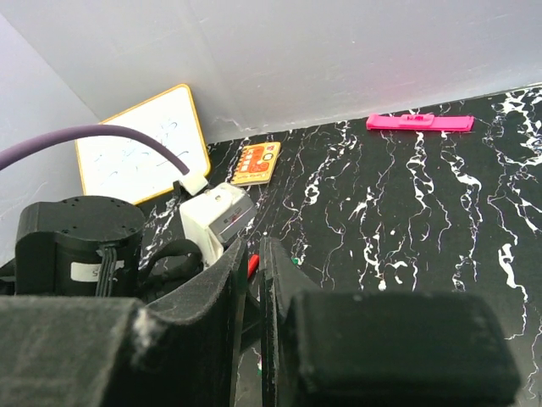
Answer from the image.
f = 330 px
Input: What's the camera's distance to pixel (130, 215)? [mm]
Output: About 219 millimeters.
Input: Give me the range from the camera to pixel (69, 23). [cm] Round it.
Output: 66 centimeters from the camera.
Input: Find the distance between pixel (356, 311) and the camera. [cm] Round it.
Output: Approximately 3 centimeters.
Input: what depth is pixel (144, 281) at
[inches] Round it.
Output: About 10 inches from the camera.
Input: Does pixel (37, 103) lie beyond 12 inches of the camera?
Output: Yes.
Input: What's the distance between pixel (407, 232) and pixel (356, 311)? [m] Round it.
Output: roughly 0.42 meters
